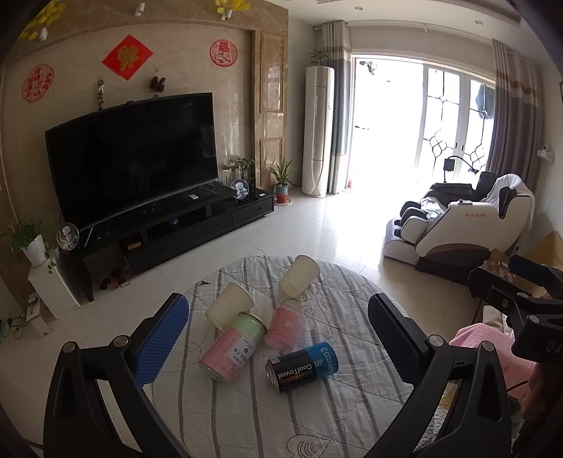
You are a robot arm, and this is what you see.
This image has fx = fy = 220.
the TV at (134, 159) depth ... 1326 millimeters
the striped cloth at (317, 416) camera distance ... 255 millimeters
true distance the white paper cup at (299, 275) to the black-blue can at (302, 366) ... 230 millimeters
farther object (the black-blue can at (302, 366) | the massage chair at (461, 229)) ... The massage chair
